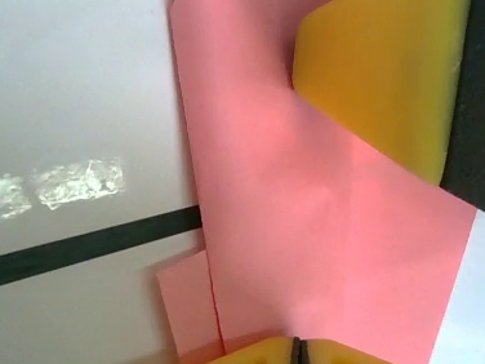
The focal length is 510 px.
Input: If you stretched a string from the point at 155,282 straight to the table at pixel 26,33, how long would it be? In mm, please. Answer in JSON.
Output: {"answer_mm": 42}
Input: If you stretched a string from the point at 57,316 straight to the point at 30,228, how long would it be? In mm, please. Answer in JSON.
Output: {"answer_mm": 13}
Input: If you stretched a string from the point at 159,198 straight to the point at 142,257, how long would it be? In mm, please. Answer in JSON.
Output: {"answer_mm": 10}
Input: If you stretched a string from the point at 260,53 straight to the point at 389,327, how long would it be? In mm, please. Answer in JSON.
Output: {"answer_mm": 72}
